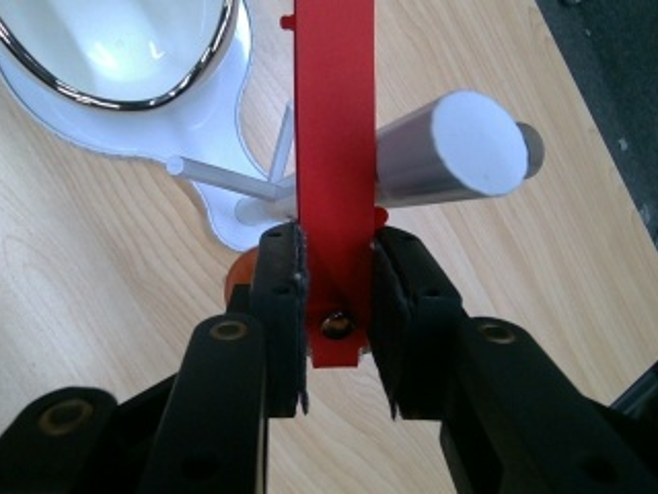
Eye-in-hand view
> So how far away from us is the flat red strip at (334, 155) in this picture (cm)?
9.1 centimetres
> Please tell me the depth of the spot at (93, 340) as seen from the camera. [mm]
293 millimetres
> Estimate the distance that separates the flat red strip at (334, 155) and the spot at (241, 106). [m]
0.255 metres
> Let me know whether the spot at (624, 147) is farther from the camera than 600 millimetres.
yes
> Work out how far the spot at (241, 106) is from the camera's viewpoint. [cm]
32.3 centimetres
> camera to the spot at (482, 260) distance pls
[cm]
39.2 centimetres
